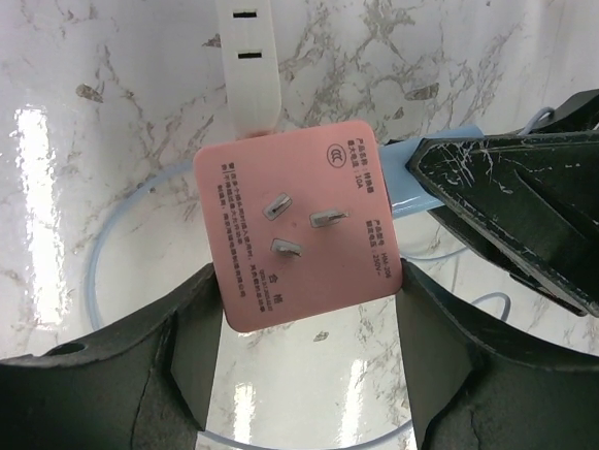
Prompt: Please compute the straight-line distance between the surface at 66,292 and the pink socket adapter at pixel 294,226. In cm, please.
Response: 13.3

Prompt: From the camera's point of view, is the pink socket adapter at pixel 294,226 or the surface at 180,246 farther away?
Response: surface at 180,246

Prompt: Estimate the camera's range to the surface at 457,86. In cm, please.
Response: 25.5

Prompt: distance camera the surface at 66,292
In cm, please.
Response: 19.7

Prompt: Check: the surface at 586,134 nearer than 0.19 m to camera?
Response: yes

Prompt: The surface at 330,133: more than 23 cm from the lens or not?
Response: no

